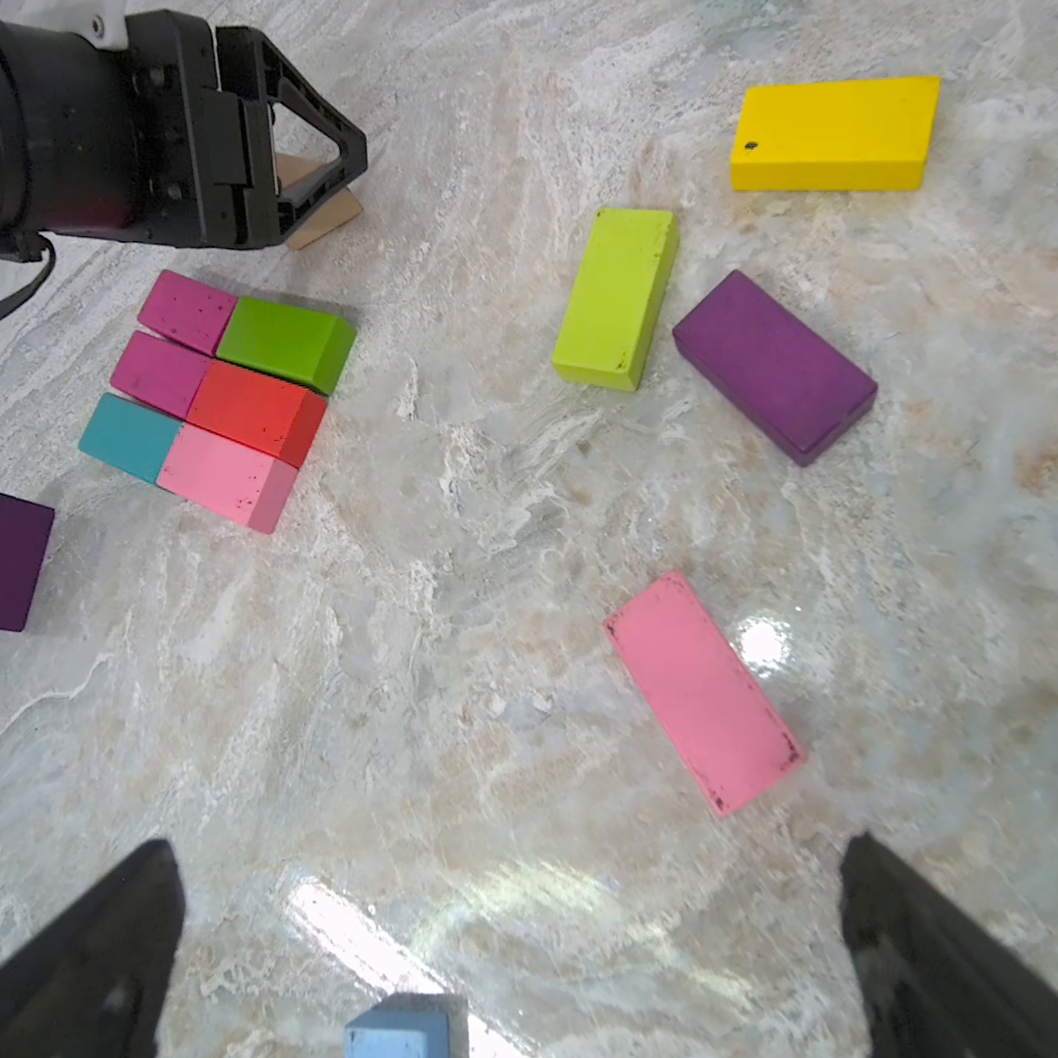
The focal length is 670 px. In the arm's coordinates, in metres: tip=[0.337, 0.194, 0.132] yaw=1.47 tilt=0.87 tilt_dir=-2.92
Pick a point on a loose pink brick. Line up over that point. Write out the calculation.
Loose pink brick: at (705, 692)
Going straight down, the gripper lands at: (664, 811)
Error right in the picture ≈ 0.016 m
Error up in the picture ≈ 0.031 m
Picture right, in the arm's axes = (cos(yaw), sin(yaw)) = (cos(1.47), sin(1.47)) = (0.101, 0.995)
Picture up, in the arm's axes = (-sin(yaw), cos(yaw)) = (-0.995, 0.101)
Move = error right × picture right + error up × picture up = 0.016 × (0.101, 0.995) + 0.031 × (-0.995, 0.101) = (-0.029, 0.019) m
Target = tip + move = (0.337, 0.194) + (-0.029, 0.019) = (0.308, 0.213) m
Length of the move = √((-0.029)² + 0.019²) = 0.035 m
Lined up before the move (within 0.02 m)? 0.035 ≥ 0.02, so no
